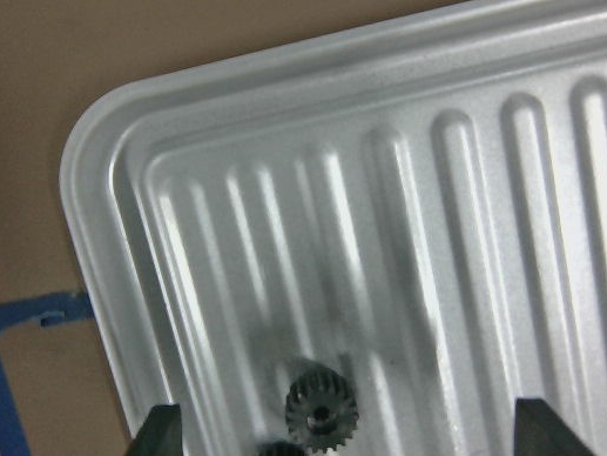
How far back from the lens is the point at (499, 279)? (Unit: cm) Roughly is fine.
Somewhere near 16 centimetres.
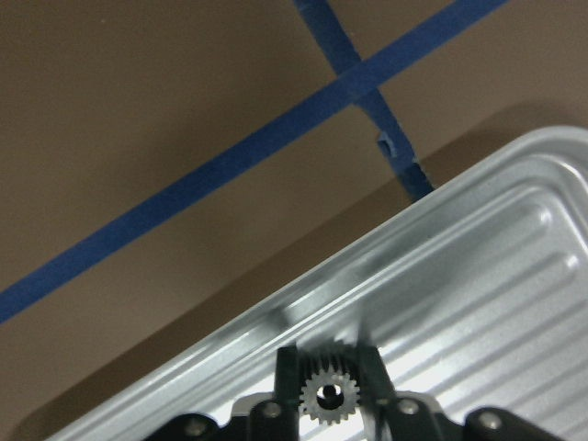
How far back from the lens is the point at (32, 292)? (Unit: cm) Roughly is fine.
Somewhere near 16 centimetres.
